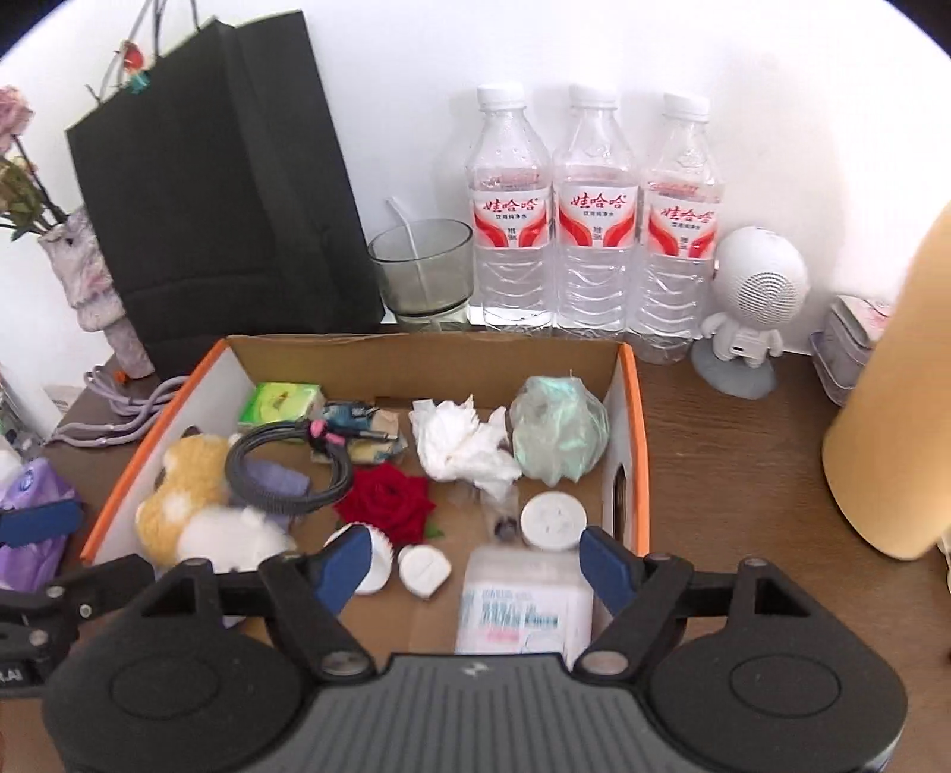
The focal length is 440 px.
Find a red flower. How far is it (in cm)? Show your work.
Position in the image: (391, 500)
Opposite edges: (353, 484), (425, 519)
Span in pixels = √((425 - 353)² + (519 - 484)²) = 80 px
Real span ≈ 5.0 cm
Distance = focal length · real span / span in pixels = 440 · 5.0 / 80 = 27.5 cm
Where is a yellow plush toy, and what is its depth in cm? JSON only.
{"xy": [193, 484], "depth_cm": 24.9}
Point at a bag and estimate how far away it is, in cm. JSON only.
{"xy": [216, 186], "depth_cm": 24.0}
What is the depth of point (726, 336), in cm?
32.5
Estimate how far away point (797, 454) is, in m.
0.281
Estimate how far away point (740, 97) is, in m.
0.214
